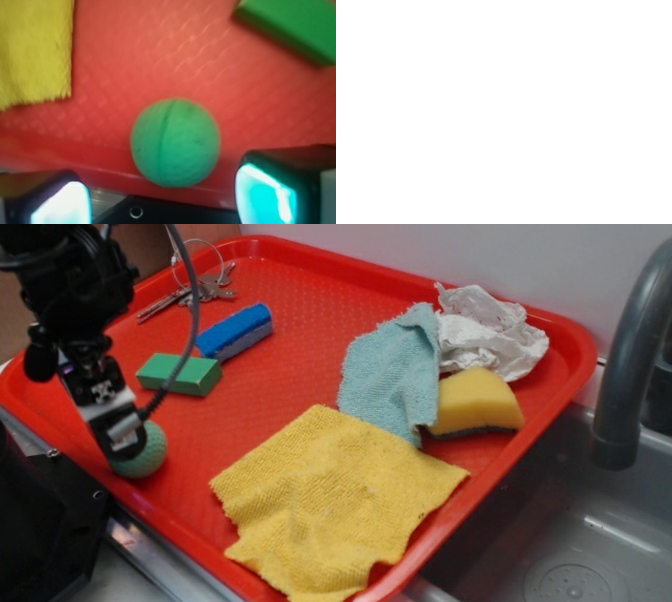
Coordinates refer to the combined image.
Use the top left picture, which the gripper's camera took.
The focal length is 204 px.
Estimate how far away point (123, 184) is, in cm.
9.3
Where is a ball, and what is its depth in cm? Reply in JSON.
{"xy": [174, 142], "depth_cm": 7.6}
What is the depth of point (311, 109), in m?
0.110
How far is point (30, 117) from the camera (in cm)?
10.9
